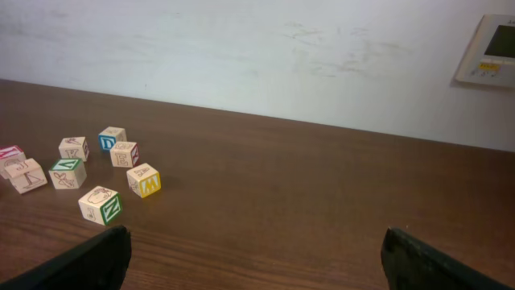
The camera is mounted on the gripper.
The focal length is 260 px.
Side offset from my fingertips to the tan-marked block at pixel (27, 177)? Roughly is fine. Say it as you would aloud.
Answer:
Left: thirty centimetres.
